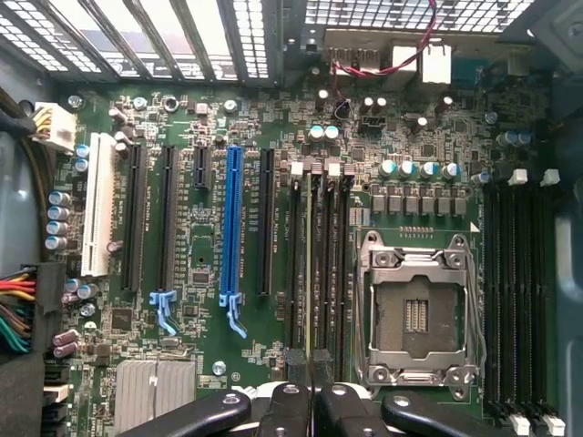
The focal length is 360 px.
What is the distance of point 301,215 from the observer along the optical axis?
0.741 ft

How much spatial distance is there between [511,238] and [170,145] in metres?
0.22

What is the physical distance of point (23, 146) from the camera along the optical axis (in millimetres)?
207

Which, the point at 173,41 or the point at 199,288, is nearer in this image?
the point at 173,41

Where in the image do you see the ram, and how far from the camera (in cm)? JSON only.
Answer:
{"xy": [310, 265], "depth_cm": 22.3}

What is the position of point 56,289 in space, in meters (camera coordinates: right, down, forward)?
(-0.139, 0.040, 0.211)

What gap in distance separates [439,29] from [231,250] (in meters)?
0.17

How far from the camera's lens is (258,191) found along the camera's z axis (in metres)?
0.23

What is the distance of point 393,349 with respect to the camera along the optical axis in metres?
0.22

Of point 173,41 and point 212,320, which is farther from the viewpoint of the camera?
point 212,320

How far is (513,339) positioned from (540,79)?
172 mm

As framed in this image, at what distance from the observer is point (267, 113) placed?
0.23 meters

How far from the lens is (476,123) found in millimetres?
235

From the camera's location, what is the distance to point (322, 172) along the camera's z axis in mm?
227

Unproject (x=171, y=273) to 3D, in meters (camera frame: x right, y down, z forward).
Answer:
(-0.073, 0.031, 0.220)

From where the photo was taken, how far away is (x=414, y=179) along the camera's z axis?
23.1cm

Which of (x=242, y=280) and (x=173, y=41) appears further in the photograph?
(x=242, y=280)

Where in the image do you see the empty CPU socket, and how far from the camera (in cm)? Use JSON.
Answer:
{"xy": [414, 310], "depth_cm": 22.3}

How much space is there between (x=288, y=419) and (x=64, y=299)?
0.18 m
